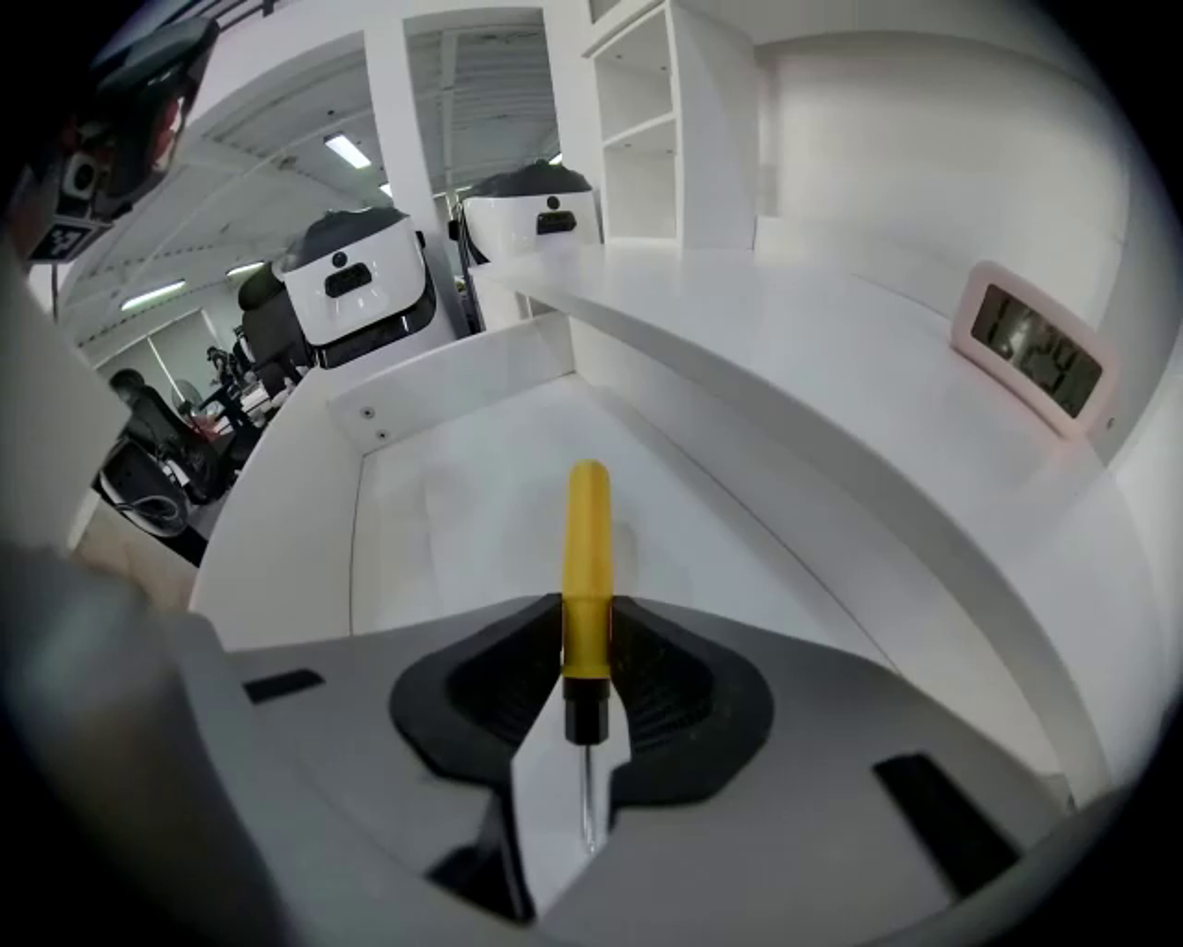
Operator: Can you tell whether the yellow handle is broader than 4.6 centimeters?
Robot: Nope.
